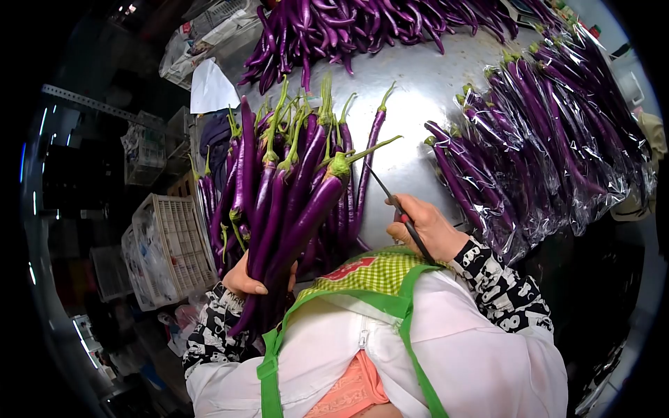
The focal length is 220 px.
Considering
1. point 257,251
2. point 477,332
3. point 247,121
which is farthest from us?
point 247,121

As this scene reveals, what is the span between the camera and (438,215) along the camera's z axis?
30.6 cm

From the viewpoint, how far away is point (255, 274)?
0.291m

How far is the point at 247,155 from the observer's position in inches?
14.59

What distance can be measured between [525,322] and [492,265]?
113 mm

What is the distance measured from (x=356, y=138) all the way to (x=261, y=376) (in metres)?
0.553

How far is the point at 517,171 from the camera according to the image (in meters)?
0.352

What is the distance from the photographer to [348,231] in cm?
48.6

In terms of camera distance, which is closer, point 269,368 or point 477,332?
point 477,332

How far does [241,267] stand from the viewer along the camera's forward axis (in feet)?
1.008

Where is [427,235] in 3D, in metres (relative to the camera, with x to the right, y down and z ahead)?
(0.116, 0.039, 0.291)

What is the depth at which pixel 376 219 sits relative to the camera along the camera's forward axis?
54.6 centimetres

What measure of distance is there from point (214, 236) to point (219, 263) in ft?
0.701

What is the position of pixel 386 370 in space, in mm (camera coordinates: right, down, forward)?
(34, 136, 140)

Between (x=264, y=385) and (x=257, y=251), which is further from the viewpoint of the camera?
(x=257, y=251)

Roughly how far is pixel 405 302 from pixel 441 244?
14.7cm

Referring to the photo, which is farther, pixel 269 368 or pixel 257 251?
pixel 257 251

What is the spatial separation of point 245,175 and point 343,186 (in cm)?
23.0

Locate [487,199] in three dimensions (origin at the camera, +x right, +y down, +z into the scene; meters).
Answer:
(0.299, -0.020, 0.387)

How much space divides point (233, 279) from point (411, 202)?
0.298 meters

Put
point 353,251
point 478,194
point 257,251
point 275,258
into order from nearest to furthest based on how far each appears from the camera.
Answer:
point 275,258 < point 257,251 < point 478,194 < point 353,251

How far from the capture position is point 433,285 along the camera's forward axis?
9.28 inches

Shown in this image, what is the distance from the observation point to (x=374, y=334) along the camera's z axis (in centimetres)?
17.9
